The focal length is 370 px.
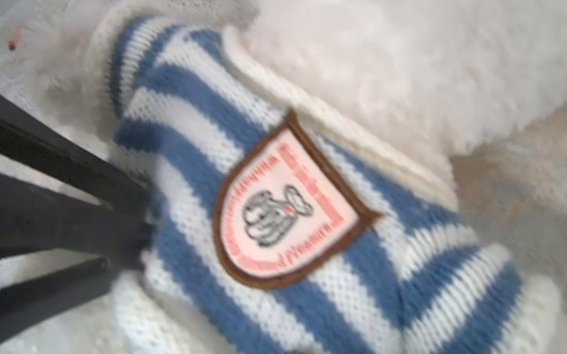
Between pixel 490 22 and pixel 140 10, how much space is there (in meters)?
0.114

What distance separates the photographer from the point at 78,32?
0.139m

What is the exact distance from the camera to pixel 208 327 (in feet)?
0.303

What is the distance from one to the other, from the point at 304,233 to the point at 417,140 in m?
0.039

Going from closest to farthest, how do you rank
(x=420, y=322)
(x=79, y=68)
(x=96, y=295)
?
(x=420, y=322) → (x=96, y=295) → (x=79, y=68)

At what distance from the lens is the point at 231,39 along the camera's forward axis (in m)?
0.115

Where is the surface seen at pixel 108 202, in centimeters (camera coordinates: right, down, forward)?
(-5.6, 0.8, 12.2)

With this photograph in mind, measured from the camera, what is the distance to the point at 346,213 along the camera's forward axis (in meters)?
0.087

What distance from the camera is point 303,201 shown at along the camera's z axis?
8.9 cm

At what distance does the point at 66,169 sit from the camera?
11.1 cm

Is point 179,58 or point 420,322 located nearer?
point 420,322

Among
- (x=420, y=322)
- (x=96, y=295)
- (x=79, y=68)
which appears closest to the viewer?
(x=420, y=322)

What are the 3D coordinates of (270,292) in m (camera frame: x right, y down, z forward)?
(-0.003, 0.026, 0.088)

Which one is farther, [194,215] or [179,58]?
[179,58]

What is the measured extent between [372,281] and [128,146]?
8.9cm

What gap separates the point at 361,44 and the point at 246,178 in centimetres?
4.5

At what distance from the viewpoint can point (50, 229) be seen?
86mm

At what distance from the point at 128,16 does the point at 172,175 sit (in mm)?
64

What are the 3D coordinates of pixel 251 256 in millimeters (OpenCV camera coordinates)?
(-7, 18, 89)

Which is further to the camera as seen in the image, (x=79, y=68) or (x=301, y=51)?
(x=79, y=68)

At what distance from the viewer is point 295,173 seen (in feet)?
0.297

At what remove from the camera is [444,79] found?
0.096m
